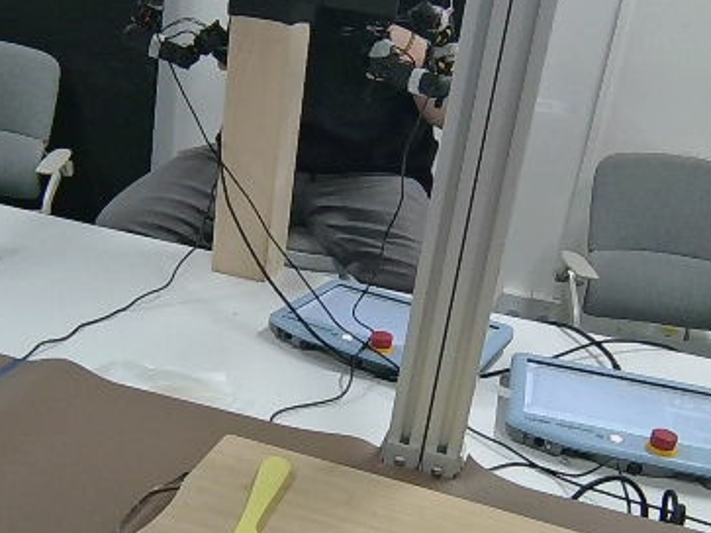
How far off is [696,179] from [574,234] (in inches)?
15.71

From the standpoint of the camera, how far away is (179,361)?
1137 millimetres

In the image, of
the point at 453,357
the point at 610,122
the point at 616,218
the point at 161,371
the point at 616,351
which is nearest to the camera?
the point at 453,357

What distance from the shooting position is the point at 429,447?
2.431 ft

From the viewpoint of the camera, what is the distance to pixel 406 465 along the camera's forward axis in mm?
750

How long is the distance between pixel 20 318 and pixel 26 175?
1.51 meters

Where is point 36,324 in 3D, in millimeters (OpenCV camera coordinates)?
(-420, 76, 1181)

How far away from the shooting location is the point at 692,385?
1199mm

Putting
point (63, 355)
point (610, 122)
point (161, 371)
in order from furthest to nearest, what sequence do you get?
1. point (610, 122)
2. point (63, 355)
3. point (161, 371)

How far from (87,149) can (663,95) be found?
5.342 feet

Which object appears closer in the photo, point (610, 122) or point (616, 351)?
point (616, 351)

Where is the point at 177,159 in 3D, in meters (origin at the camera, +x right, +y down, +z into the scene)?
(-0.341, -0.203, 1.742)

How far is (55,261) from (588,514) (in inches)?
37.91

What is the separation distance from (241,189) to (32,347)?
17.00 inches

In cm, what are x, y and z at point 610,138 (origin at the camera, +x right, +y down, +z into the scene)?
(69.3, -34.7, 251.5)

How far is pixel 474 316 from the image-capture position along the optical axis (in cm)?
70.3

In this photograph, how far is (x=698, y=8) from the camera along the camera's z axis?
237.6cm

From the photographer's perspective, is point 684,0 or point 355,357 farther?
point 684,0

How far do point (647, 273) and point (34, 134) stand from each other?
1.75 metres

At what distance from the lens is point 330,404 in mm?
1075

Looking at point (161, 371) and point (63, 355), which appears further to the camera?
point (63, 355)

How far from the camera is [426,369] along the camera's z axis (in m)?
0.72

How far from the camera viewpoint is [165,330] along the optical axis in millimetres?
1216
